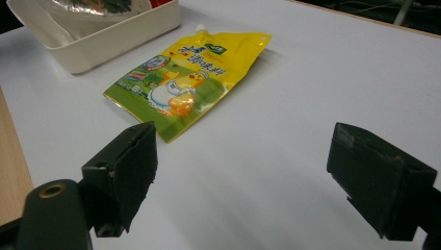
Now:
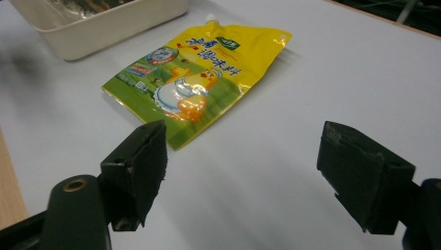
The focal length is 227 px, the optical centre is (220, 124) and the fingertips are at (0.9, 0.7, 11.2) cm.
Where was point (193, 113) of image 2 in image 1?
[182, 109]
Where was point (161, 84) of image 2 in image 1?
[154, 87]
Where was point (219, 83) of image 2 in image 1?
[206, 83]
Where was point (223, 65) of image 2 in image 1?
[209, 67]
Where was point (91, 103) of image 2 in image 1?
[93, 108]
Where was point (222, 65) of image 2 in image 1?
[209, 67]
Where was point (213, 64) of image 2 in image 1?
[201, 66]
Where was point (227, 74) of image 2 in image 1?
[213, 74]
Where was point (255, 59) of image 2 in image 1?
[239, 60]
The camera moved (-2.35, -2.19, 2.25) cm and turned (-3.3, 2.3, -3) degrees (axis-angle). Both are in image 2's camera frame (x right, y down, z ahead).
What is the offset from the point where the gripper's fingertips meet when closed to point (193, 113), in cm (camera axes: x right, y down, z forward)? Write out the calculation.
Match in image 1: (182, 109)
Lens distortion: small
With the camera's turn undone = (182, 109) rotated by (3.3, -2.3, 3) degrees = (174, 93)
Parallax in y = 93 - 113 = -20 px
Pixels from centre = 93 - 124 = -31 px
Depth = (focal length * move down - pixels from centre * move ahead) / parallax = (227 * (-2.19) - (-31) * 2.25) / (-20) = (-497.13 - (-69.75)) / (-20) = -427.38 / (-20) = 21.4 cm
Right of the camera = (x - centre x) * depth / focal length = (193 - 220) * 21.4 / 227 = -2.5 cm
Down from the camera = (y - centre y) * depth / focal length = (113 - 124) * 21.4 / 227 = -1.0 cm
From the fingertips = (right, down, depth) - fingertips = (-2.5, -1.0, 21.4) - (0.9, 0.7, 11.2) = (-3.4, -1.7, 10.2) cm
If I closed now, would that point be between the fingertips? no
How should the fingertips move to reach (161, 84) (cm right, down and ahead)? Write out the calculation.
Match in image 1: (154, 87)
Lens distortion: small
With the camera's turn undone = (154, 87) rotated by (3.3, -2.3, 3) degrees = (146, 69)
Parallax in x = 146 - 161 = -15 px
Pixels from centre = 146 - 220 = -74 px
Depth = (focal length * move right - pixels from centre * move ahead) / parallax = (227 * (-2.35) - (-74) * 2.25) / (-15) = (-533.45 - (-166.5)) / (-15) = -366.95 / (-15) = 24.5 cm
Right of the camera = (x - centre x) * depth / focal length = (161 - 220) * 24.5 / 227 = -6.4 cm
Down from the camera = (y - centre y) * depth / focal length = (84 - 124) * 24.5 / 227 = -4.3 cm
From the fingertips = (right, down, depth) - fingertips = (-6.4, -4.3, 24.5) - (0.9, 0.7, 11.2) = (-7.3, -5.0, 13.3) cm
If I closed now, would that point be between the fingertips? no
